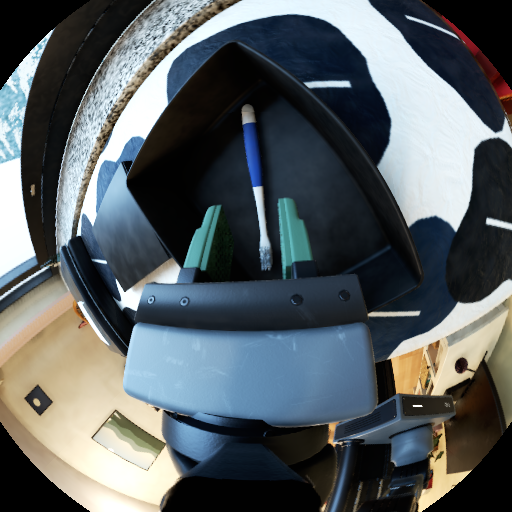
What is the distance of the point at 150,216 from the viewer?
164 millimetres

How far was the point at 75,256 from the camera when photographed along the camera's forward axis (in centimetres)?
38.6

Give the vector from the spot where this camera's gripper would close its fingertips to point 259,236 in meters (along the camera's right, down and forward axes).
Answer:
(0.006, 0.001, 0.082)

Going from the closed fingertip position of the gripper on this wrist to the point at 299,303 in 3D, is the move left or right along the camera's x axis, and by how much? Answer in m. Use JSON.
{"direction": "right", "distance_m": 0.017}

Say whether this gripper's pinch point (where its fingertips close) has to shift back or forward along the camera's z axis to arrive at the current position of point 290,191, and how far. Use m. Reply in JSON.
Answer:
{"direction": "forward", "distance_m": 0.050}

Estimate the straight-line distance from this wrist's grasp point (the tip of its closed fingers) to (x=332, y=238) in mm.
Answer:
99

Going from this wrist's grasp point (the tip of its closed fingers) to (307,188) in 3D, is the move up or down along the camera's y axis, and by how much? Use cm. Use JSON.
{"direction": "up", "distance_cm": 4.4}

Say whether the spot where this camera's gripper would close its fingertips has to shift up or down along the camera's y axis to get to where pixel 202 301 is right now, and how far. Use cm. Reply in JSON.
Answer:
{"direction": "down", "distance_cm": 4.1}

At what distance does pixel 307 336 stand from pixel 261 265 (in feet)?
0.571

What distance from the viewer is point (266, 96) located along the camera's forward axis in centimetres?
14.2

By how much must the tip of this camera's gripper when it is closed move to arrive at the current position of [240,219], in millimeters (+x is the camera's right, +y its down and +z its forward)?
(-17, -19, 82)

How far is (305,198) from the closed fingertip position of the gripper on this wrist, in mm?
79

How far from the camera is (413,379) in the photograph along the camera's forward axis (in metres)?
1.071

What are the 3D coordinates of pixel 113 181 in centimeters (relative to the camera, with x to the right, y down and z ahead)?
(-25.2, -13.2, 23.8)

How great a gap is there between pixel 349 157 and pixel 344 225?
0.247 ft

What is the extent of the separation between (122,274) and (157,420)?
3.002 meters

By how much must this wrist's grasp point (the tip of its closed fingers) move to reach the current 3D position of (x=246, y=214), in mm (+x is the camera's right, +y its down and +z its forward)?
(-9, -23, 77)

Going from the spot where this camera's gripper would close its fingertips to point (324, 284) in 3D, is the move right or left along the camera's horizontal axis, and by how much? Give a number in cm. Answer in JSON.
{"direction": "right", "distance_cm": 2.7}

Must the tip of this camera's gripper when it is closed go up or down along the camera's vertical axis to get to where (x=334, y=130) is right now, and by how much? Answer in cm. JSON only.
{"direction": "up", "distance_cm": 6.2}

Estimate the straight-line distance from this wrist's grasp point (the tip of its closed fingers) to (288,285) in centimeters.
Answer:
7.3
